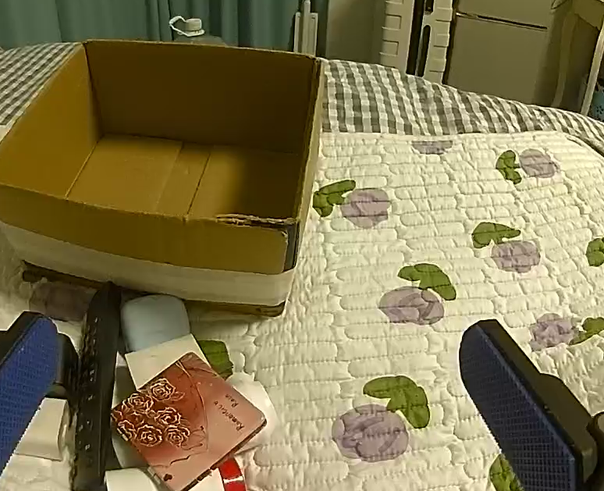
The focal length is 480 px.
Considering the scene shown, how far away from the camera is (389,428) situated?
29.0cm

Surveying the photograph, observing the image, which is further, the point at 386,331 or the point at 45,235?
the point at 386,331

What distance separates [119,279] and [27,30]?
54.71 inches

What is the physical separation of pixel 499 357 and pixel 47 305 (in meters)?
0.335

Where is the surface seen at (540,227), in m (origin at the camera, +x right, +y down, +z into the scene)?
(0.224, -0.011, 0.415)

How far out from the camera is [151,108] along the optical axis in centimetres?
42.5

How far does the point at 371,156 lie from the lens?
0.465m

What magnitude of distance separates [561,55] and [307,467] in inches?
88.07

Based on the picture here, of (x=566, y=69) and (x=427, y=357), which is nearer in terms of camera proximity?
(x=427, y=357)

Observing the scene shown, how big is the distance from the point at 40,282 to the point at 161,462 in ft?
0.637

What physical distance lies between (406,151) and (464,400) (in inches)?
10.28

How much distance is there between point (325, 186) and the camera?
17.57 inches

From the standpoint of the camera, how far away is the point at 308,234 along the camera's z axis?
16.38 inches

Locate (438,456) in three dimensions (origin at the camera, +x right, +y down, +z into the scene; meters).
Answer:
(0.086, 0.134, 0.275)

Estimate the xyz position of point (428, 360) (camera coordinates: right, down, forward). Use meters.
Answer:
(0.089, 0.082, 0.325)

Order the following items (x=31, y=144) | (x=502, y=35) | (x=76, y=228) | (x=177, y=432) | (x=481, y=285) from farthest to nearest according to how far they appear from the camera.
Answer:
(x=502, y=35)
(x=481, y=285)
(x=31, y=144)
(x=76, y=228)
(x=177, y=432)

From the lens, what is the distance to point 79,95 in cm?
38.5

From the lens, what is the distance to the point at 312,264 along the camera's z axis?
0.395 m

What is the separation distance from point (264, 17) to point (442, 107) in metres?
1.867

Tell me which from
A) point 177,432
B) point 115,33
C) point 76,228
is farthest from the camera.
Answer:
point 115,33

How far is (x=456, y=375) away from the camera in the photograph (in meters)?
0.314

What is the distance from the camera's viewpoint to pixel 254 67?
38.6cm
